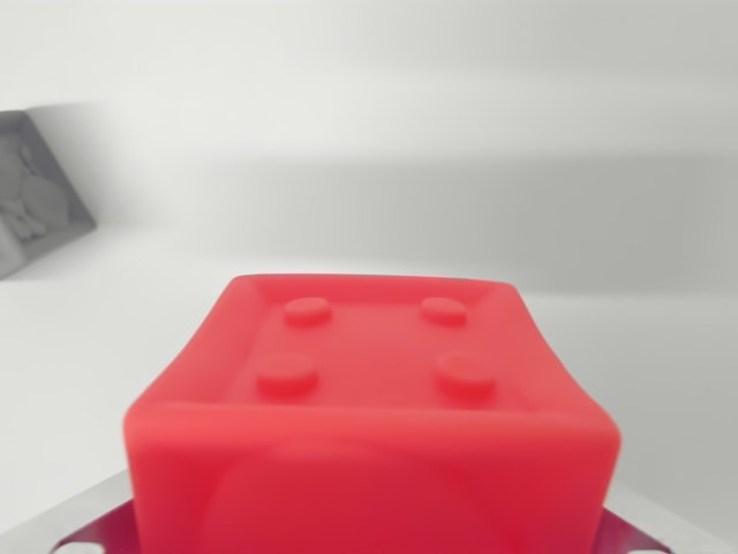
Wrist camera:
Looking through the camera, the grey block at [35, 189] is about 0.222 metres away.
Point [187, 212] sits 0.247 metres from the camera.
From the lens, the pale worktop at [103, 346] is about 0.265 metres away.
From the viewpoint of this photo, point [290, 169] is 0.241 metres away.
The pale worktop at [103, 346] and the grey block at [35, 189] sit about 0.077 metres from each other.
